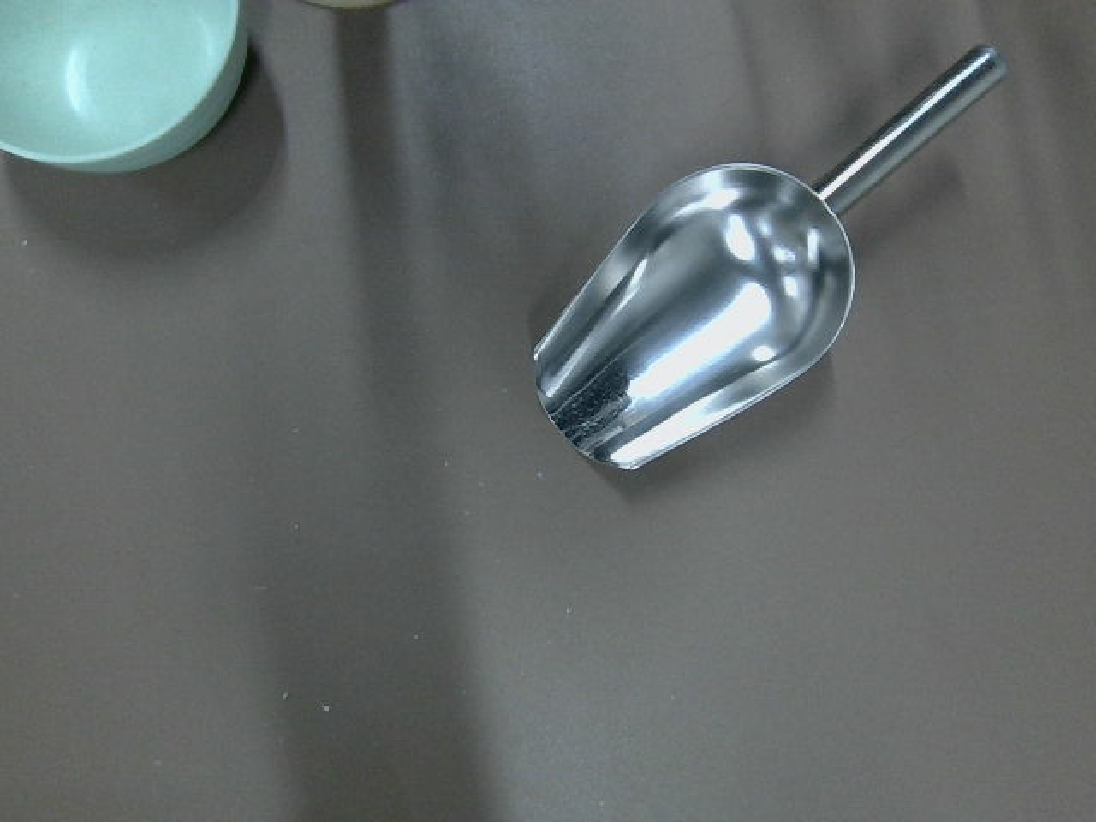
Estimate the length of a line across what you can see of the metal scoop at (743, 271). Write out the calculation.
Real span ≈ 21.8 cm
Opposite edges: (572, 443), (938, 77)
Apparent span = √((938 − 572)² + (443 − 77)²) = 518 px
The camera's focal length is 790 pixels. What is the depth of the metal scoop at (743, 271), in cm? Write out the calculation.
Depth = focal length × real span ÷ apparent span = 790 × 21.8 ÷ 518 = 33.2 cm
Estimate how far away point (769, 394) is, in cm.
36.6
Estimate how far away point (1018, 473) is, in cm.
36.2
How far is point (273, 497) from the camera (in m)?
0.36
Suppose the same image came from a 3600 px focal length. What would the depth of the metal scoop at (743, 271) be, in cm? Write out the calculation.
Depth = focal length × real span ÷ apparent span = 3600 × 21.8 ÷ 518 = 151.5 cm
